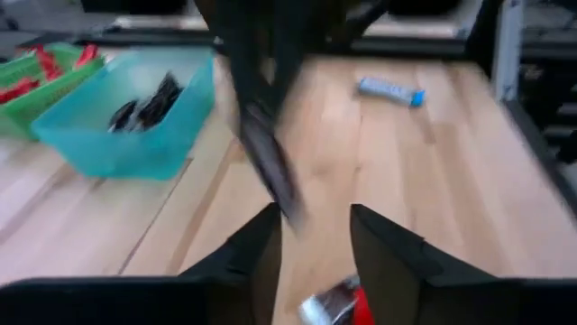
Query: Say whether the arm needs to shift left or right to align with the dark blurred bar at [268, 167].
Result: left
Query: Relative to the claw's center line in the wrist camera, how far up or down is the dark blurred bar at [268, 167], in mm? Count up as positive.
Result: +16
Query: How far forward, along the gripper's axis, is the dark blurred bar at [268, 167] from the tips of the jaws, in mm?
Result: 9
